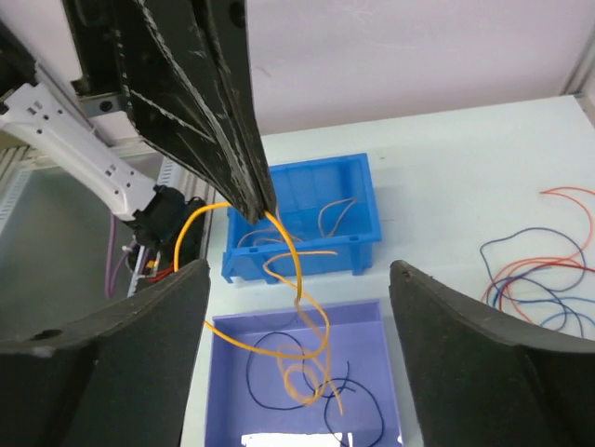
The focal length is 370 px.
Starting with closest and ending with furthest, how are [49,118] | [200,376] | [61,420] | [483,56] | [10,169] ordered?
[61,420] → [49,118] → [200,376] → [483,56] → [10,169]

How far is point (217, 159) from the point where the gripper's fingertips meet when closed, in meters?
0.06

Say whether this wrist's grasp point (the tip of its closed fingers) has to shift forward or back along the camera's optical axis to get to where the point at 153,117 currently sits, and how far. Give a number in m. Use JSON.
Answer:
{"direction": "forward", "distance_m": 0.026}

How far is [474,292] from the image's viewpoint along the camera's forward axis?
0.52 m

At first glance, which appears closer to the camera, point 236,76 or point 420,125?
point 236,76

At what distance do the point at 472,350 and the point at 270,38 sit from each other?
67.9 centimetres

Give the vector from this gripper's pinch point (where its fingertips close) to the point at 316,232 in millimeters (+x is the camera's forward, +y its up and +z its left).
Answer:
(470, 6, -26)

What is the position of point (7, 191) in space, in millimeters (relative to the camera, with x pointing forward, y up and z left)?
(820, 78, 670)

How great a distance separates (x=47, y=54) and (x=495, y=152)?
85.3 cm

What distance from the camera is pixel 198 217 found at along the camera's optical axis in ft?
2.17

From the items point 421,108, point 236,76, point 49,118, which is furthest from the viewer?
point 421,108

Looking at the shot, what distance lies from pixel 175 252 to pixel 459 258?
1.445 feet

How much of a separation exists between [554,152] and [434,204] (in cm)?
23.6

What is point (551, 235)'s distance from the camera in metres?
0.55

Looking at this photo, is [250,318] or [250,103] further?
[250,318]

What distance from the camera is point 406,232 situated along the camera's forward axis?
23.32 inches

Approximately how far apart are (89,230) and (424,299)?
0.76 meters

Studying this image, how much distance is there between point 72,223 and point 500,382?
2.753ft

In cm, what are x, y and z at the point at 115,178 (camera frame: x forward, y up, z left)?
(48.7, 6.4, 25.1)

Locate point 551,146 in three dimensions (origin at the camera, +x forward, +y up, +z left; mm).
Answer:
(634, 139, -441)

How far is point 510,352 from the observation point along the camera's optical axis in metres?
0.06

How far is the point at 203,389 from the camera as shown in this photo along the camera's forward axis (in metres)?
0.51

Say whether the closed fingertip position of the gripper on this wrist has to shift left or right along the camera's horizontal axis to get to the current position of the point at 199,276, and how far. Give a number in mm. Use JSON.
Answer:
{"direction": "left", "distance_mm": 37}

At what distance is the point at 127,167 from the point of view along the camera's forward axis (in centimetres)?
50.1

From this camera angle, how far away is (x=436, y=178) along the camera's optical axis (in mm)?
639

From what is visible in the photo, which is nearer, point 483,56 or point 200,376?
point 200,376

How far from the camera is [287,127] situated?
2.669ft
